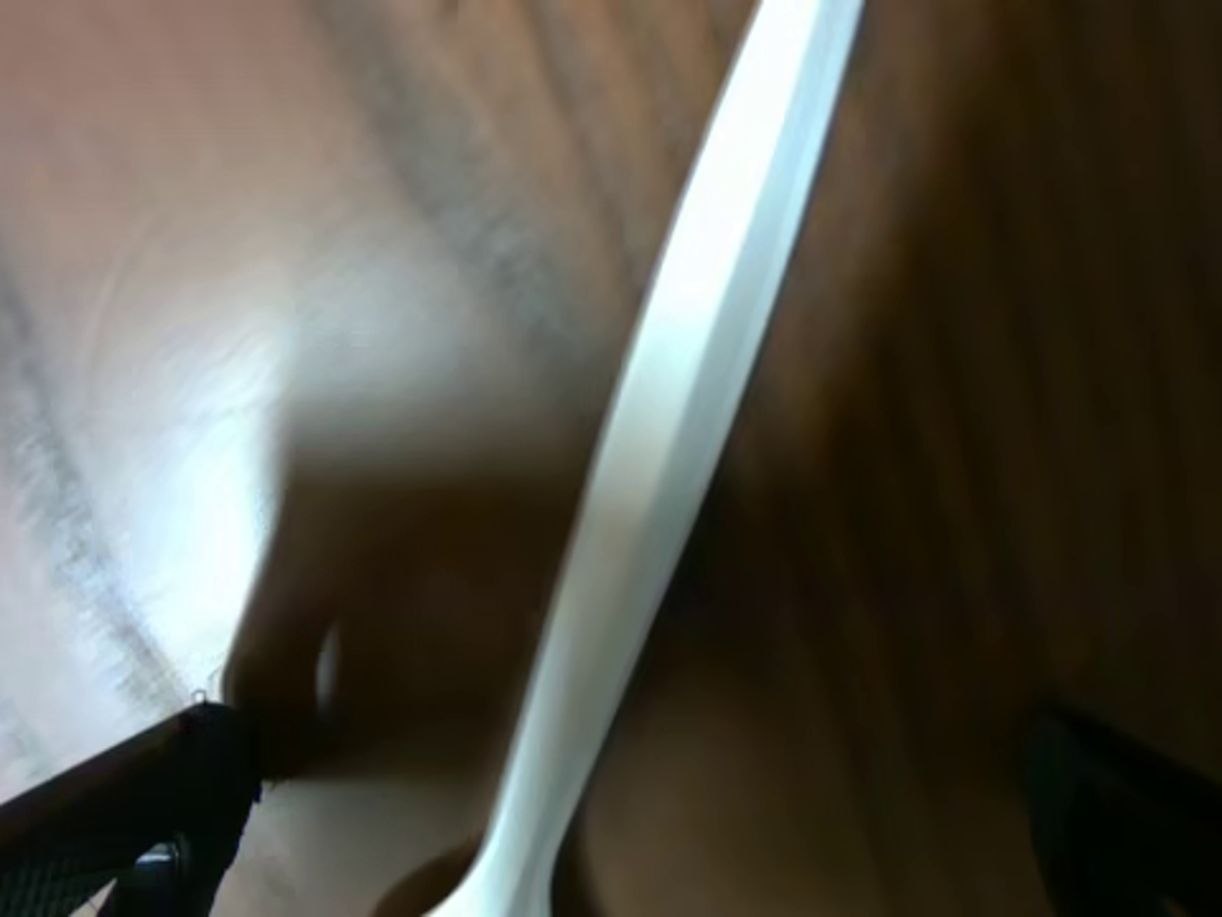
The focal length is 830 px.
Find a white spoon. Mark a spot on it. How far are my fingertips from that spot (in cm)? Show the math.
Where the fingertips would meet: pixel (618, 753), depth ≈ 9.5 cm
White spoon: pixel (709, 304), depth ≈ 8.1 cm
Ahead = object depth - fingertip depth = 8.1 - 9.5 = -1.4 cm
Right of the fingertips ≈ 0.9 cm
Down from the fingertips ≈ -4.9 cm
Total distance = √(ahead² + right² + down²) = √((-1.4)² + 0.9² + (-4.9)²) = 5.2 cm
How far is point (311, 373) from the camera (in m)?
0.09
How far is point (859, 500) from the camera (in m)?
0.09
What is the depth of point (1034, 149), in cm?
7.7
